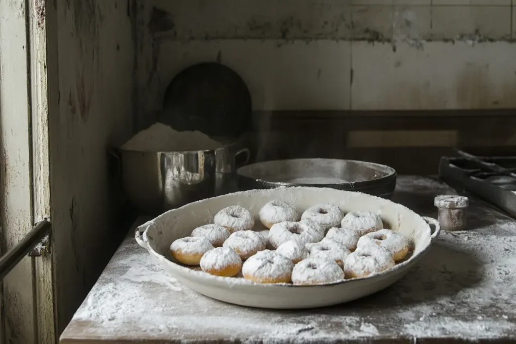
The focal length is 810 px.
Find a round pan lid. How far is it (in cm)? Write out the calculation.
Location: (208, 101)
Edge pixels: (165, 97), (251, 107)
Span in the image = √((251 - 165)² + (107 - 97)²) = 87 px
Physical span ≈ 20.3 cm
Depth = focal length · physical span / span in the image = 810 · 20.3 / 87 = 189.0 cm
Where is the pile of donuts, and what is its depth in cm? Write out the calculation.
Location: (292, 245)
Edge pixels: (170, 245), (409, 243)
Span in the image = √((409 - 170)² + (245 - 243)²) = 239 px
Physical span ≈ 35.6 cm
Depth = focal length · physical span / span in the image = 810 · 35.6 / 239 = 120.7 cm
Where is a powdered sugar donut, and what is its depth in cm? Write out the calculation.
Location: (295, 232)
Edge pixels: (269, 235), (323, 230)
Span in the image = √((323 - 269)² + (235 - 230)²) = 54 px
Physical span ≈ 8.5 cm
Depth = focal length · physical span / span in the image = 810 · 8.5 / 54 = 127.5 cm
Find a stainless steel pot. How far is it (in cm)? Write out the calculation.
Location: (177, 176)
Edge pixels: (122, 184), (248, 160)
Span in the image = √((248 - 122)² + (184 - 160)²) = 128 px
Physical span ≈ 23.4 cm
Depth = focal length · physical span / span in the image = 810 · 23.4 / 128 = 148.1 cm
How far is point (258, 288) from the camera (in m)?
1.059
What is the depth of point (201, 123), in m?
1.880
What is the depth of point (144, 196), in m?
1.495
